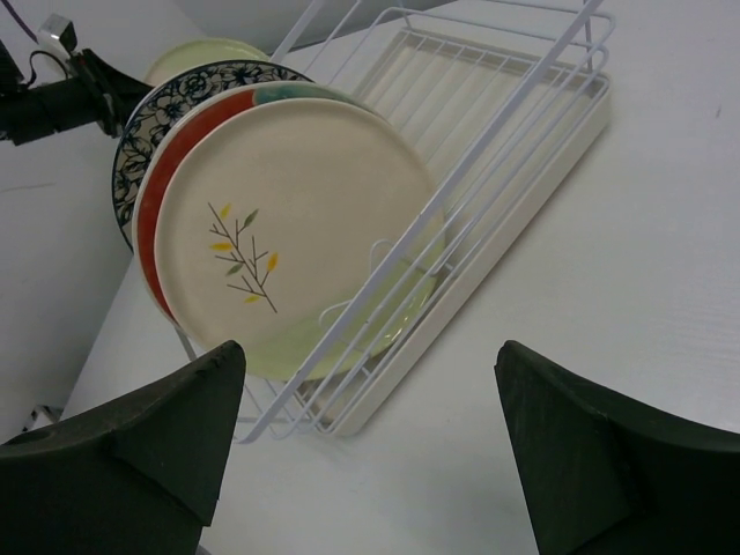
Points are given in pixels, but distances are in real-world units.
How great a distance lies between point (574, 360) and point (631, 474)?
0.28 m

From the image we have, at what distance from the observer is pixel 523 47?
45.4 centimetres

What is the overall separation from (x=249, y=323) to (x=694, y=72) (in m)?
0.40

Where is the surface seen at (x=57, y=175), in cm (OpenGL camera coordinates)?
(-54.8, 18.1, -77.2)

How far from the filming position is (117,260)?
0.87 metres

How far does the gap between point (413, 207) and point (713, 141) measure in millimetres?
228

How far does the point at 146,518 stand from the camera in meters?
0.09

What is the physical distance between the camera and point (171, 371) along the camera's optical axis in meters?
0.60

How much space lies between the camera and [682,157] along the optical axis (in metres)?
0.34

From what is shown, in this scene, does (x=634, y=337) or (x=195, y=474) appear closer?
(x=195, y=474)

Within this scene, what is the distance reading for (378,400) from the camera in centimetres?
38.4

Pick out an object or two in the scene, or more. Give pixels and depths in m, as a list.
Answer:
- plates (301, 231): 0.323 m

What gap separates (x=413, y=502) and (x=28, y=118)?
60.3 centimetres

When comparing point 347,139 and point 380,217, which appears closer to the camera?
point 347,139

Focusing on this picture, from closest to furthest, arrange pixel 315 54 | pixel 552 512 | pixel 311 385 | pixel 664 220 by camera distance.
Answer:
pixel 552 512 < pixel 664 220 < pixel 311 385 < pixel 315 54

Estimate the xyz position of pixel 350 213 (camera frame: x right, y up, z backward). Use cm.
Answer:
(-1.8, 4.8, -32.8)

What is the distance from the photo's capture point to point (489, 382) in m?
0.36

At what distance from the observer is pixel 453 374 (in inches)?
14.99
